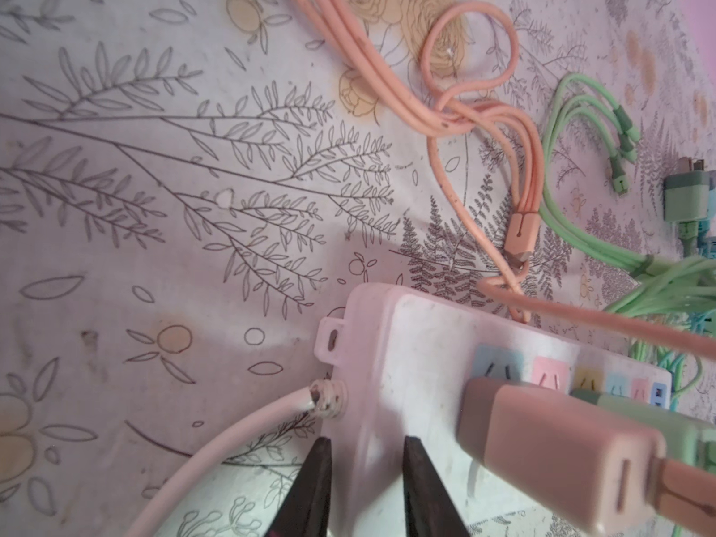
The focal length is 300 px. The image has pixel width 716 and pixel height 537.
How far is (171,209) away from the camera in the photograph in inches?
3.55

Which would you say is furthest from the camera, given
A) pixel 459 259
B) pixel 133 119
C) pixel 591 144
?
pixel 591 144

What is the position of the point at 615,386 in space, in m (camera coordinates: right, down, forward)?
(0.164, 0.070, 0.181)

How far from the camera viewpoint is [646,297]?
13.9cm

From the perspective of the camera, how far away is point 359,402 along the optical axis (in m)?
0.092

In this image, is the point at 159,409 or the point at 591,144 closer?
the point at 159,409

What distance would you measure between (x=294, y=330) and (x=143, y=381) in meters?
0.045

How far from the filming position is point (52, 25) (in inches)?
3.10

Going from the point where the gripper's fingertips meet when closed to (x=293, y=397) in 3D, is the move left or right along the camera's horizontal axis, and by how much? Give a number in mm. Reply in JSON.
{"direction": "left", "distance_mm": 23}

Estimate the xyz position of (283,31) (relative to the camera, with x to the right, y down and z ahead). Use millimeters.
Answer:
(-25, -76, 108)

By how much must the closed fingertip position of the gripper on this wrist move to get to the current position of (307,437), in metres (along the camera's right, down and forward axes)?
(-0.021, 0.004, 0.018)

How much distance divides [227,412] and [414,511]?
0.206 ft

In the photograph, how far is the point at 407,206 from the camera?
13.5 centimetres

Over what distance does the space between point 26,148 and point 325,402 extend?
3.83 inches

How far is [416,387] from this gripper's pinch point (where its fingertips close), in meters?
0.025

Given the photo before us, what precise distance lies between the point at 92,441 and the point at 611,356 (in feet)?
0.808

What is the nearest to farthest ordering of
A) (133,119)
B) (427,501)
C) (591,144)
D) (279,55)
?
(427,501) < (133,119) < (279,55) < (591,144)

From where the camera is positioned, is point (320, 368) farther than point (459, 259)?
No

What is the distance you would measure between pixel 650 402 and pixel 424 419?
233 millimetres

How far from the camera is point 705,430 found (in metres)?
0.114

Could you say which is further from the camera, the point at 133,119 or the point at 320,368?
the point at 320,368

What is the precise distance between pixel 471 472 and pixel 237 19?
0.554 ft

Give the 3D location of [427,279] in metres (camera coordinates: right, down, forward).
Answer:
(0.033, 0.006, 0.141)

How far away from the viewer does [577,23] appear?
214 millimetres

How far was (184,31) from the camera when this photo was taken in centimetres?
9.3

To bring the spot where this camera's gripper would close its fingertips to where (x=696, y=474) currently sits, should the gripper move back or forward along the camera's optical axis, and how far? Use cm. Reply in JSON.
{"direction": "back", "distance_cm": 1.9}

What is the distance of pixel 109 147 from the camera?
0.084 m
